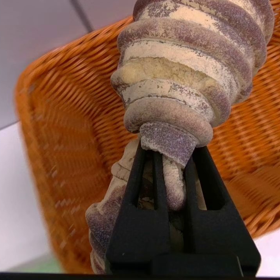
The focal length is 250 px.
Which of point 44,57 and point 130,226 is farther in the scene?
point 44,57

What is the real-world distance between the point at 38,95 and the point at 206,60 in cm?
18.3

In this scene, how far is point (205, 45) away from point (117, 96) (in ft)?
0.65

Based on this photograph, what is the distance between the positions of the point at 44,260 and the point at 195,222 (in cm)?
25.8

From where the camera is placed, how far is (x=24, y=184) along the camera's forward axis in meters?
0.30

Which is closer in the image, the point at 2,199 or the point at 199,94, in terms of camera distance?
the point at 199,94

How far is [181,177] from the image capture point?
3.36 inches

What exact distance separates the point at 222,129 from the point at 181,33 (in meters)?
0.18

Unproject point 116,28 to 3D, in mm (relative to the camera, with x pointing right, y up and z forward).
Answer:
(-21, 97, 220)

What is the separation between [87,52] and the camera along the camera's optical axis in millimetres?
228

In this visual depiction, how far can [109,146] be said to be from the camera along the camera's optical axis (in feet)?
0.92

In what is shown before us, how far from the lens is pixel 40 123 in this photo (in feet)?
0.73

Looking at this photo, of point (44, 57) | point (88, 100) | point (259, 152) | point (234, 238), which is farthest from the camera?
point (88, 100)

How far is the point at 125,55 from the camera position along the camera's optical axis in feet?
0.34

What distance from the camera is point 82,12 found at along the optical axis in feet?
0.67

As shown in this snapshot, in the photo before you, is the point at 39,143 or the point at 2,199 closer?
the point at 39,143

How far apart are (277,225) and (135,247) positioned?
0.14m

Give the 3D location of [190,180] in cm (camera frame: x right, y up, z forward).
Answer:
(1.7, -1.3, 8.2)

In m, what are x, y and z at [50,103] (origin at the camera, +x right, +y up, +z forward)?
(-0.084, 0.035, 0.241)

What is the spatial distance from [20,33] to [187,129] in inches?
7.06

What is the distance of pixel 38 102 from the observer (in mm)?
230

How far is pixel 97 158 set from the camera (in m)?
0.27

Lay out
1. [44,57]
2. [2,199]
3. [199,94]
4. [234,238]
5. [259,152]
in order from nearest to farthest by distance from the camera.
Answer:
[234,238], [199,94], [44,57], [259,152], [2,199]
